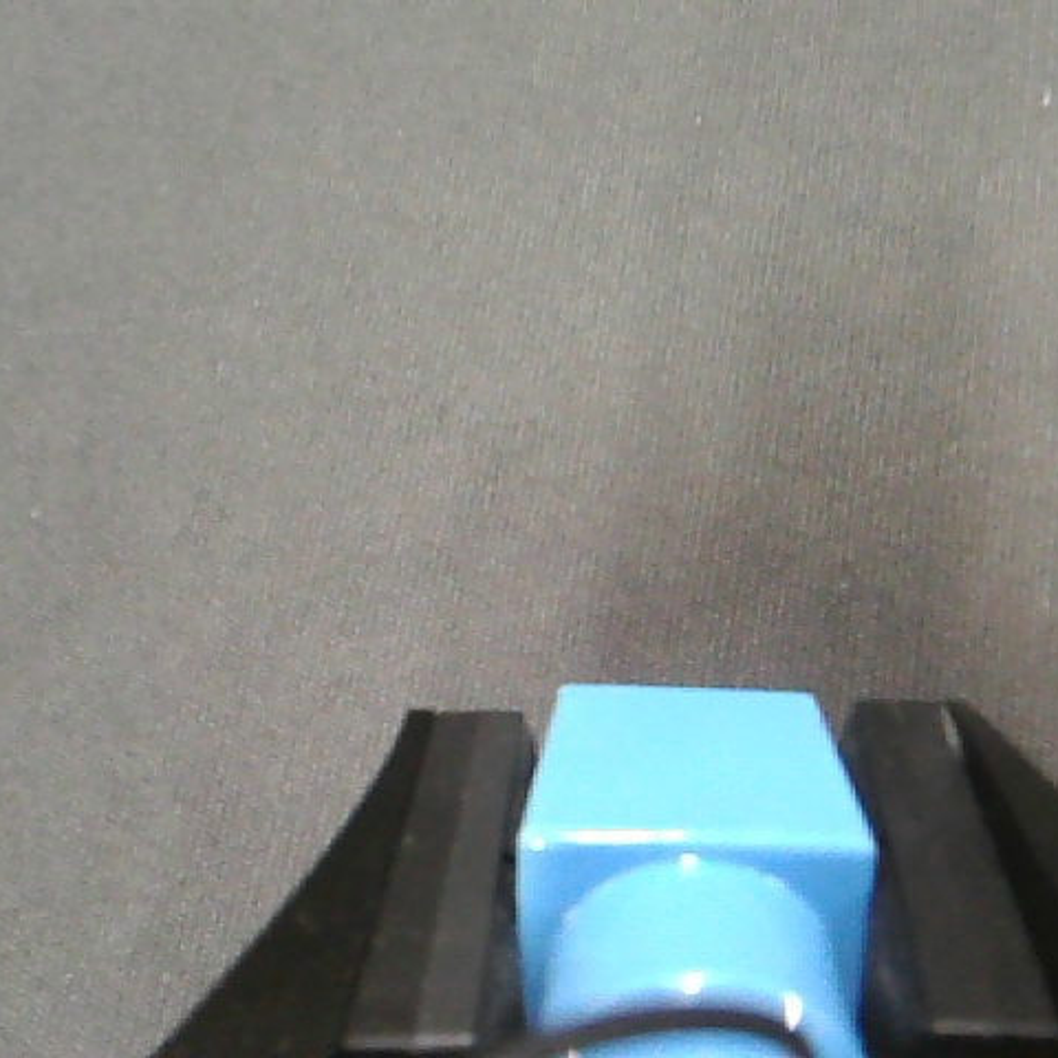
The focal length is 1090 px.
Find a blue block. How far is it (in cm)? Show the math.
Pixel: (695, 847)
Endpoints: (519, 850), (871, 880)
Apparent span = sqrt((871 - 519)**2 + (880 - 850)**2) = 353 px
True span ~ 2.7 cm
Distance = focal length * true span / apparent span = 1090 * 2.7 / 353 = 8.3 cm
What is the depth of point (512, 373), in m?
0.283
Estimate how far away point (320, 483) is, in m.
0.278
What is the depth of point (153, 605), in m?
0.271
